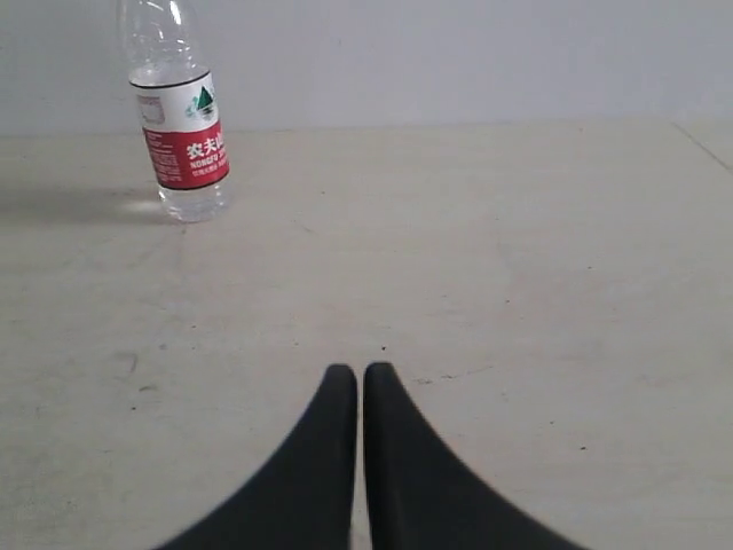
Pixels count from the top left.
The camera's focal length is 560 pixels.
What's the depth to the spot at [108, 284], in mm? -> Depth: 439 millimeters.
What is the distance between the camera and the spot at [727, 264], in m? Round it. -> Estimated at 0.44 meters.
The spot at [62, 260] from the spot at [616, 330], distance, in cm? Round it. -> Just about 43 centimeters.
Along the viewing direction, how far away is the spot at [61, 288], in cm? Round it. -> Estimated at 44 centimeters.
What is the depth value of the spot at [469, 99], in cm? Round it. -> About 65 centimeters from the camera.
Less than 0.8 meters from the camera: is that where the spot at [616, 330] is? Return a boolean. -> True
